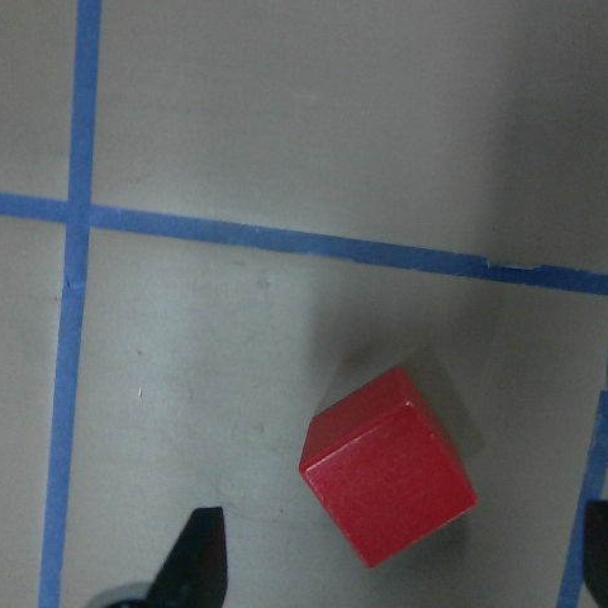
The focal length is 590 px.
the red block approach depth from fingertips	5.1 cm.
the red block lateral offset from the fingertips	Left: 0.3 cm.
